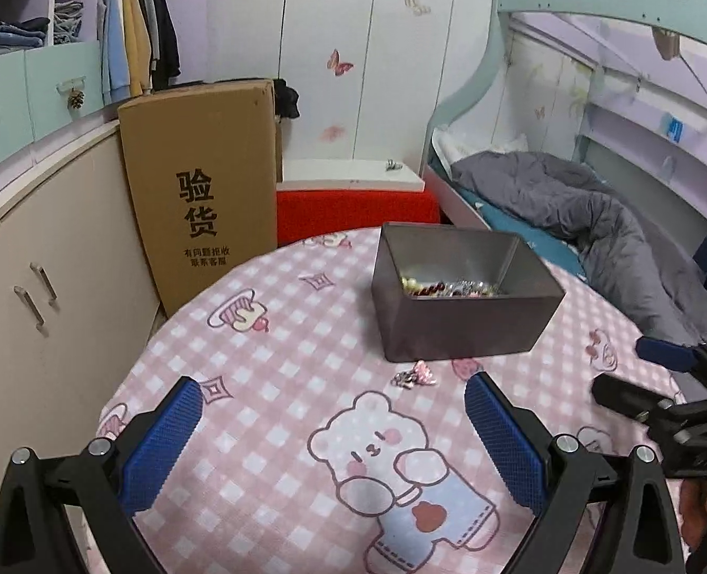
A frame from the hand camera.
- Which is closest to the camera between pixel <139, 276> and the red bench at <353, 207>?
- Pixel <139, 276> is nearer.
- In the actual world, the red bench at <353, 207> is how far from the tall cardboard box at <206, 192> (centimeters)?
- About 66.7 centimeters.
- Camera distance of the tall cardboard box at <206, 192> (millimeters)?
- 830 millimeters from the camera.
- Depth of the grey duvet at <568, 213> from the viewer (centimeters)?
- 100.3 centimeters from the camera.
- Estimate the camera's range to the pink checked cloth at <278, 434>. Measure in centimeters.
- 18.8 centimeters from the camera.
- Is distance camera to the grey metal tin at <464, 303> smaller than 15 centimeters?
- no
